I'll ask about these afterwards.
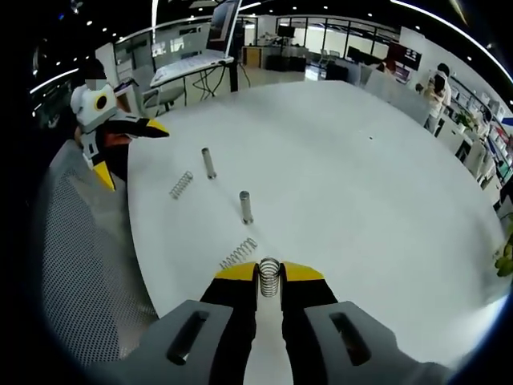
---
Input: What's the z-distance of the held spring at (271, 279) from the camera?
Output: 0.104 m.
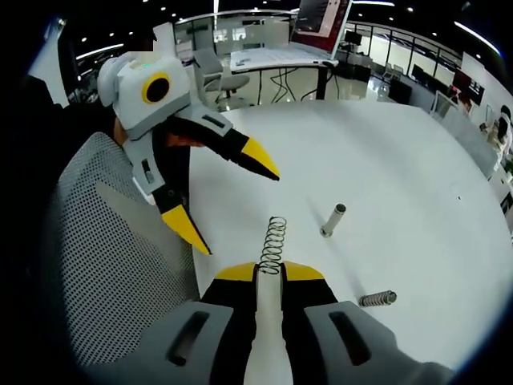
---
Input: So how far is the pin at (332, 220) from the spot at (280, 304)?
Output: 0.110 m.
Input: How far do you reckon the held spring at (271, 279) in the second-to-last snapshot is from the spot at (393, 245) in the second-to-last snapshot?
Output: 0.227 m.
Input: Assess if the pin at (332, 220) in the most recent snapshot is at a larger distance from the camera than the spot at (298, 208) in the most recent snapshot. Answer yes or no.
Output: No.
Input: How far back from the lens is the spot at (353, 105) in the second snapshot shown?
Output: 0.470 m.
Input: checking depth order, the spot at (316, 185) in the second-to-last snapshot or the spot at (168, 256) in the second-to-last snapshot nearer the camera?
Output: The spot at (168, 256) in the second-to-last snapshot.
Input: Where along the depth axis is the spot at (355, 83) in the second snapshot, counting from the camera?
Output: 3.022 m.
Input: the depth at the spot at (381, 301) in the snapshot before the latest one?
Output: 0.150 m.
